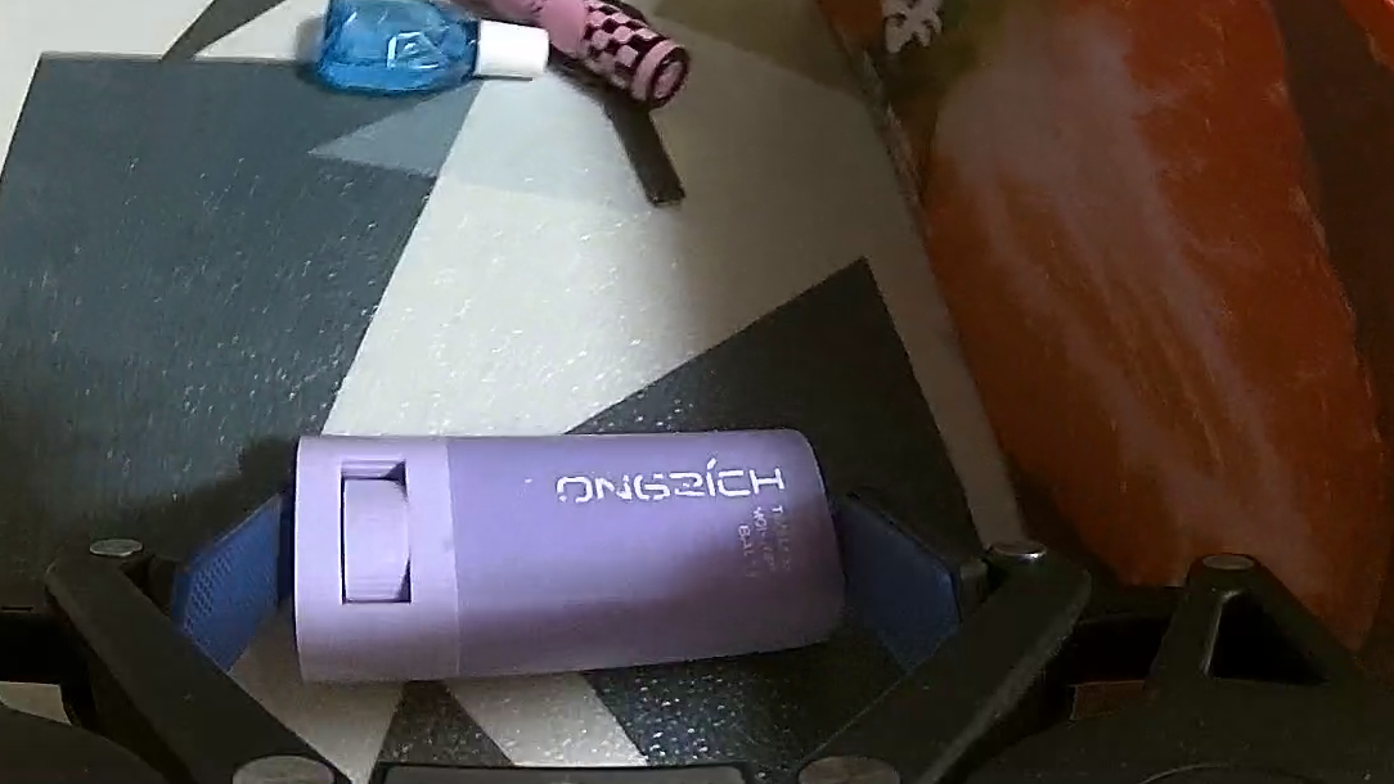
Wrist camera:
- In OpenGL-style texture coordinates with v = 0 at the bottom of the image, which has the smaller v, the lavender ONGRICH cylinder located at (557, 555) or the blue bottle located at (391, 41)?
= the lavender ONGRICH cylinder
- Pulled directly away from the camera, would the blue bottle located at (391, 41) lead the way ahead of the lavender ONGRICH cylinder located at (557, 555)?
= yes
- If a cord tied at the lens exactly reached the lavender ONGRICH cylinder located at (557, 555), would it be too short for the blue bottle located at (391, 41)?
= yes
